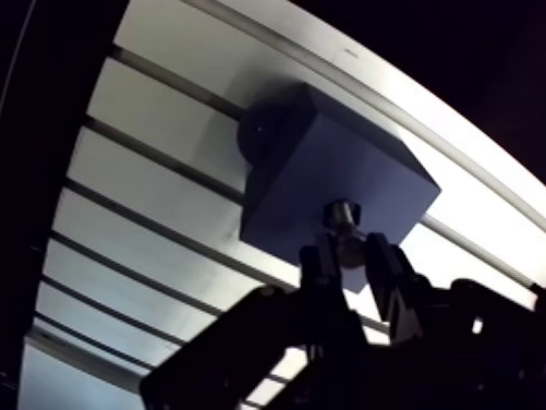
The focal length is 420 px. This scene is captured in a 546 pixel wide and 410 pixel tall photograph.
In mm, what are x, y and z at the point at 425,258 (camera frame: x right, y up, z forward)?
(115, -41, 301)

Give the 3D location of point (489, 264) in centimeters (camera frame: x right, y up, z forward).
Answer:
(17.8, -4.9, 30.9)

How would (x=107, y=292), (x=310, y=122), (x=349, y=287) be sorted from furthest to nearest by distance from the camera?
(x=107, y=292)
(x=349, y=287)
(x=310, y=122)

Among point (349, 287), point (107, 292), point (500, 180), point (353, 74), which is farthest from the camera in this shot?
point (107, 292)

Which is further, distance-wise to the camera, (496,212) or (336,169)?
(496,212)

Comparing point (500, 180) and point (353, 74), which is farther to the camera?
point (500, 180)

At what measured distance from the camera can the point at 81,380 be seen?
35.4 centimetres

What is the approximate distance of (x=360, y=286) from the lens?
0.715 feet

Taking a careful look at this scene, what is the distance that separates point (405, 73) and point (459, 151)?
0.069 m

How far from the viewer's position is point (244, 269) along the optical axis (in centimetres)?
30.8

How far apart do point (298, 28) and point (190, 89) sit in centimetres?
7.5

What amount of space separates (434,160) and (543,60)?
0.355ft

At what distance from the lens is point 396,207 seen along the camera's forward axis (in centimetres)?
20.0

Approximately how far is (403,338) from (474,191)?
0.187m

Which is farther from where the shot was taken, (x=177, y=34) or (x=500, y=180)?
(x=500, y=180)

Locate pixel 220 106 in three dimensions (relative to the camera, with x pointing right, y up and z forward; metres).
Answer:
(-0.032, 0.061, 0.252)

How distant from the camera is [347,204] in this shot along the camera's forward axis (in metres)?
0.198

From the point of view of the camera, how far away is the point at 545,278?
12.37 inches

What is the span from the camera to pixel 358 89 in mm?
247

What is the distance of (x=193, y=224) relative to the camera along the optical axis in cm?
28.6

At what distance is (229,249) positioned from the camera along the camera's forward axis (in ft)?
0.970

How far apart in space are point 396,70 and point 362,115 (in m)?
0.035

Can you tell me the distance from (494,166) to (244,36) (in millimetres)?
190
